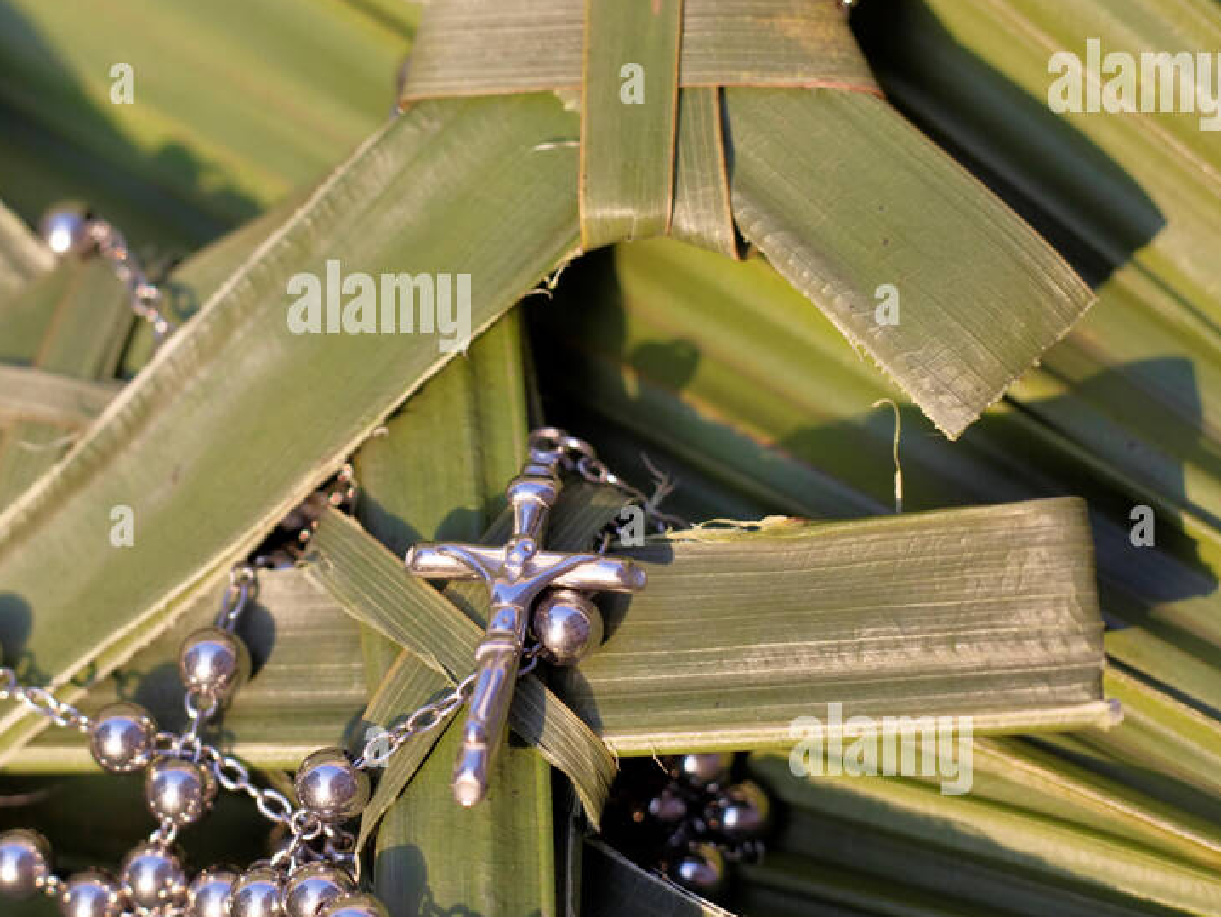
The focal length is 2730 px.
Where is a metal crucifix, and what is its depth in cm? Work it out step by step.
Pixel: (524, 601)
Endpoints: (470, 803), (568, 436)
Apparent size = √((568 - 470)² + (803 - 436)²) = 380 px
True size ≈ 3.7 cm
Distance = focal length · true size / apparent size = 2730 · 3.7 / 380 = 26.6 cm
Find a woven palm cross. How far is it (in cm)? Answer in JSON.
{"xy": [686, 31], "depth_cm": 26.9}
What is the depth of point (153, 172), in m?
0.319
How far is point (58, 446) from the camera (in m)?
0.286
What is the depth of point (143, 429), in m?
0.280
